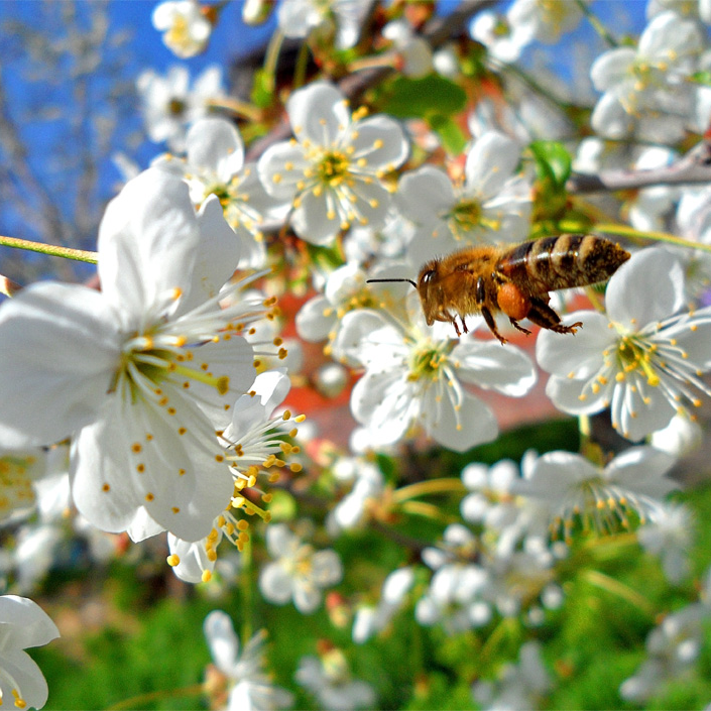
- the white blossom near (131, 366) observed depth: 0.059 meters
